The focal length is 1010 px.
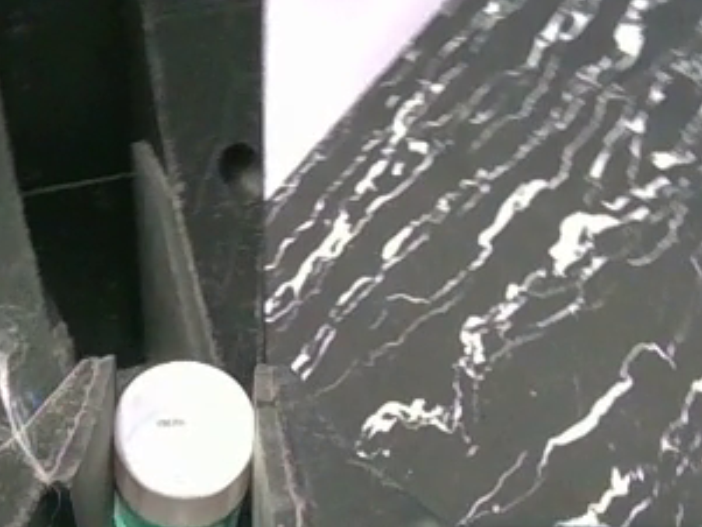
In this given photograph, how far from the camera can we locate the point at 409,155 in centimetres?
70.4

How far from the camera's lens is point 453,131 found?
0.690 meters

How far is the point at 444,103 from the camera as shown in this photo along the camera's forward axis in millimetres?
710

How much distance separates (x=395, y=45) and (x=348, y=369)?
0.280 metres

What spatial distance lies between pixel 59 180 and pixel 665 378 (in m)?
0.381

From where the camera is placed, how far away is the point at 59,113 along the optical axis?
0.583ft

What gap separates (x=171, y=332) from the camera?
0.588 feet

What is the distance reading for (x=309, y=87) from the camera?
802 millimetres

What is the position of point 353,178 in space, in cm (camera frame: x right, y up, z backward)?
(-0.1, 6.1, -73.2)

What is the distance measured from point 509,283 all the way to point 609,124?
11.1 cm

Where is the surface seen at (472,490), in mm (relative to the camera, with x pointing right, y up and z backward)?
(61, -117, -531)

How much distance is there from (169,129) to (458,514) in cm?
40.3

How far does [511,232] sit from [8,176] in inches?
18.79

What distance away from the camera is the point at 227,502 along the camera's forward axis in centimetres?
13.3

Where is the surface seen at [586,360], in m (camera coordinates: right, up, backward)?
(0.118, -0.049, -0.532)

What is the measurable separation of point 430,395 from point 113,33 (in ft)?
1.419

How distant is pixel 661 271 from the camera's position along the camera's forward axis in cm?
53.3

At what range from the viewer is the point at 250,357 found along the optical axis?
0.547 ft
